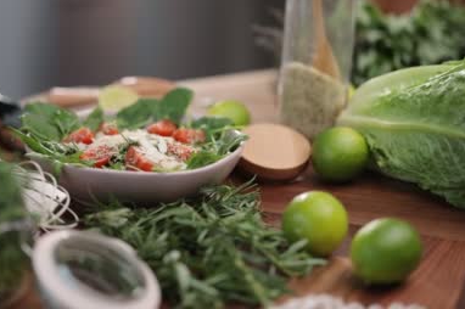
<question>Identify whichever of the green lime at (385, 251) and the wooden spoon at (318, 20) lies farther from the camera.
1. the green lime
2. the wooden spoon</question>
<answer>2</answer>
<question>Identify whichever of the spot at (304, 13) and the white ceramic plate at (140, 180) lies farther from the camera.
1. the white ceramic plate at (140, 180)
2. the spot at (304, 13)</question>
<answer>2</answer>
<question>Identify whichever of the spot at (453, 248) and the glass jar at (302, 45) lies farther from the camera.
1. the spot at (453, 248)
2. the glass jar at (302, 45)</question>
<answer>2</answer>
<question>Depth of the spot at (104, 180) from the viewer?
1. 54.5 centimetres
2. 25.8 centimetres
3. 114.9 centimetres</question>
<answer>3</answer>
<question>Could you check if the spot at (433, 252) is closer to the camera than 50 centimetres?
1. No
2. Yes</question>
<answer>1</answer>
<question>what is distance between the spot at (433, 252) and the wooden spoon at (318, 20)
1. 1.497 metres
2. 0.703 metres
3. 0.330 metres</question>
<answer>3</answer>
